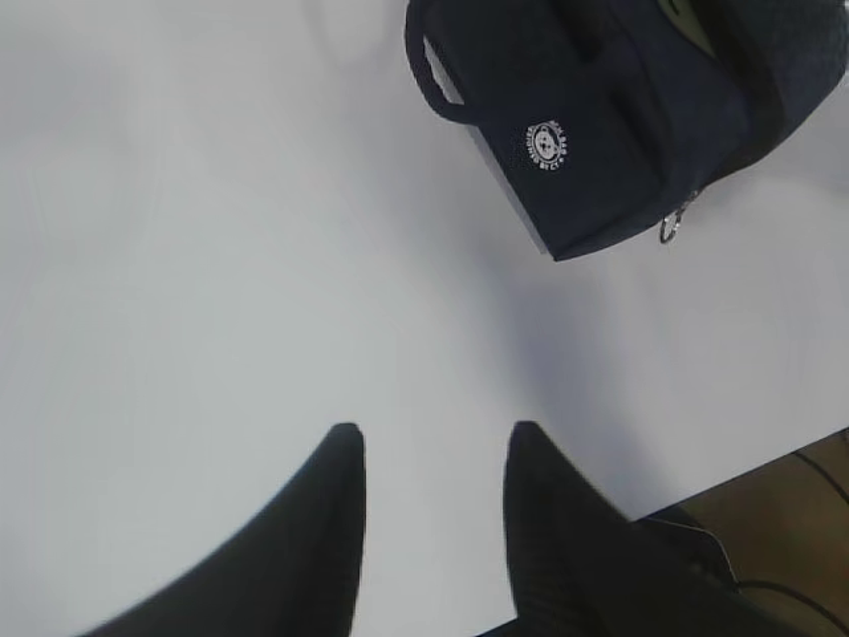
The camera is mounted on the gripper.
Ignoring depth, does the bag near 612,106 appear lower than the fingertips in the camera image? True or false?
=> false
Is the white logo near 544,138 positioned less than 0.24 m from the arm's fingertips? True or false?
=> false
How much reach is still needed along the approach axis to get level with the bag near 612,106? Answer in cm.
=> about 27.2 cm
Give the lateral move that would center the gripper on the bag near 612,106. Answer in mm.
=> 98 mm right
